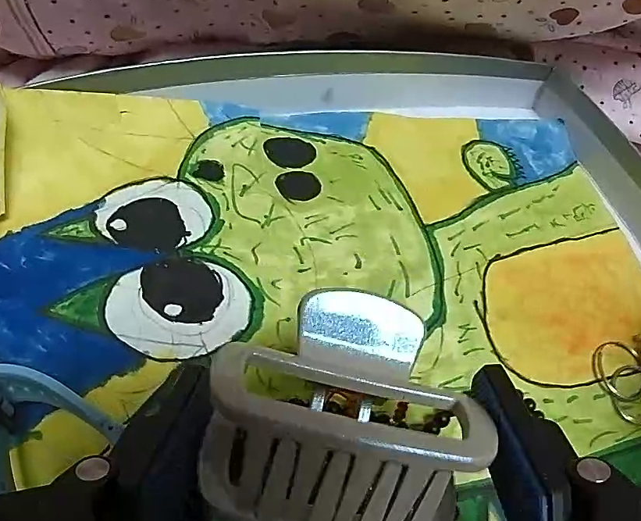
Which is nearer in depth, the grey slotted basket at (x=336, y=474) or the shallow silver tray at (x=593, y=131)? grey slotted basket
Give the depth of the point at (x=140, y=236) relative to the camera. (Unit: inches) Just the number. 7.2
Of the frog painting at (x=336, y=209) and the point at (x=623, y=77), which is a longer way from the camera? point at (x=623, y=77)
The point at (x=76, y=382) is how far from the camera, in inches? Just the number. 5.7
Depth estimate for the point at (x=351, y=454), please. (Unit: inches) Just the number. 3.5
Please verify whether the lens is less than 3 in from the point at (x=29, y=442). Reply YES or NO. NO
